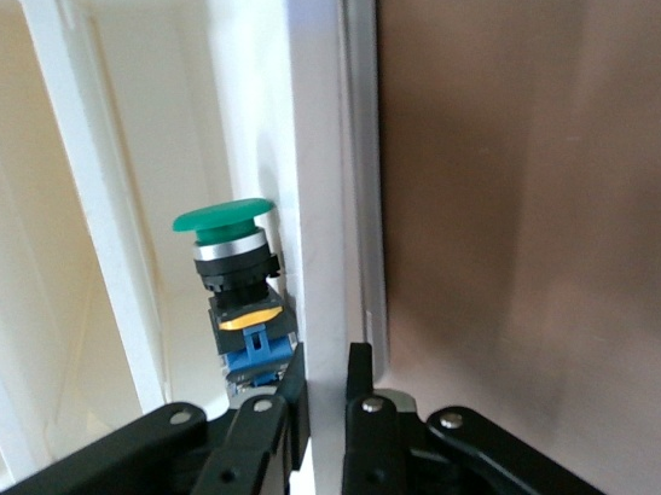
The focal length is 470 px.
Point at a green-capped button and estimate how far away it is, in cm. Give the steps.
Position in the image: (225, 222)
Edge pixels: (220, 205), (228, 240)
Apparent size = √((228 − 220)² + (240 − 205)²) = 36 px
True size ≈ 1.5 cm
Distance from the camera = focal length × true size ÷ apparent size = 470 × 1.5 ÷ 36 = 19.6 cm
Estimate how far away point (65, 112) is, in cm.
21.6
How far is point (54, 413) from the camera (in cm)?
28.9
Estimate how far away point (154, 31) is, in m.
0.289
